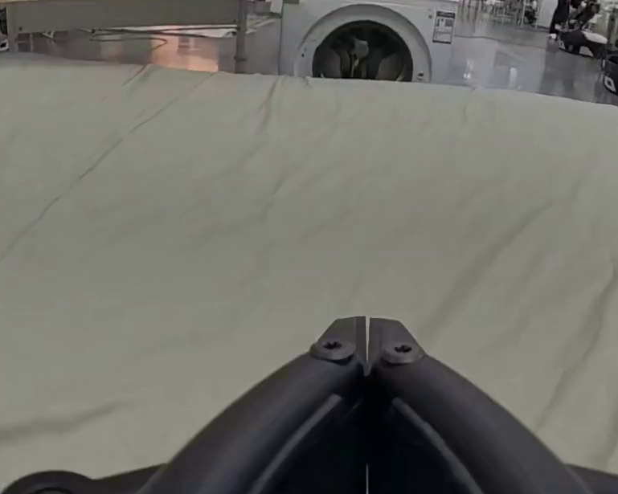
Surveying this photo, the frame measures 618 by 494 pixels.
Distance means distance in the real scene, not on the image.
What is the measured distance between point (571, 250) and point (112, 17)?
116.8 centimetres

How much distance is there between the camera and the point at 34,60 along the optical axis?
93.0cm

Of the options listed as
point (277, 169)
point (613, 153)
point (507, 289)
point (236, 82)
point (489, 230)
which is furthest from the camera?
point (236, 82)

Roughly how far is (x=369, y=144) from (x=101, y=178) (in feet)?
1.207

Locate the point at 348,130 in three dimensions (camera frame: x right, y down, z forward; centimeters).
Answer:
(6.0, -17.7, 68.1)

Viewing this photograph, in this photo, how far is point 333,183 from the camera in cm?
54.3

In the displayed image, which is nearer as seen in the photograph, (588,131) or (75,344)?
(75,344)

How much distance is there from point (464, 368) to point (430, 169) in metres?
0.327

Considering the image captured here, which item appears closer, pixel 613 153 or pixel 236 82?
pixel 613 153

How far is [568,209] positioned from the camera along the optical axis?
1.640 ft

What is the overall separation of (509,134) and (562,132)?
13.0 cm

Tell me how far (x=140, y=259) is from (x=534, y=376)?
34.1 centimetres

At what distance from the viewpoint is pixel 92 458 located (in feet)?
0.838

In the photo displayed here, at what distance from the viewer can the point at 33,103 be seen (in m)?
0.692

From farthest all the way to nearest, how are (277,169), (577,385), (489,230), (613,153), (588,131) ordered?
(588,131) → (613,153) → (277,169) → (489,230) → (577,385)

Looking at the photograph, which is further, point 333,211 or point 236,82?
point 236,82

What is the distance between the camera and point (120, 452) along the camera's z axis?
0.263m

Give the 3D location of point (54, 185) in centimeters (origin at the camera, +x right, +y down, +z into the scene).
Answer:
(-30.1, -5.6, 49.0)

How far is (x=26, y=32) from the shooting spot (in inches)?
38.10

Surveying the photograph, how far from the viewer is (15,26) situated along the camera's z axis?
3.081ft

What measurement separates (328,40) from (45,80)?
0.943m

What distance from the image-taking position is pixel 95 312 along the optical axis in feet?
1.155

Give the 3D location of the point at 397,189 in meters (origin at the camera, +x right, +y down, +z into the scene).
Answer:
(0.105, -0.066, 0.534)
